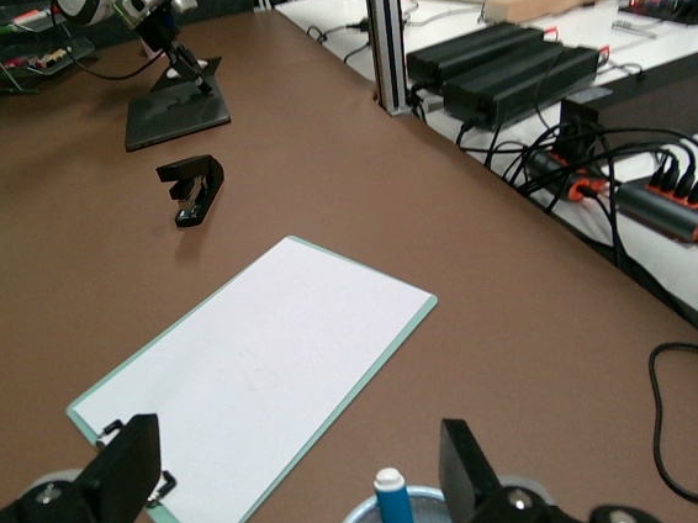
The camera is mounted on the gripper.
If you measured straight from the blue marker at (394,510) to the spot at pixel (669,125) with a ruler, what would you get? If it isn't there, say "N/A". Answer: 25.3 in
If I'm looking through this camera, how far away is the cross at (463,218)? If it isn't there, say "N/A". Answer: N/A
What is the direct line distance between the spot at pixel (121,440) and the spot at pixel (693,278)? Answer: 20.6 in
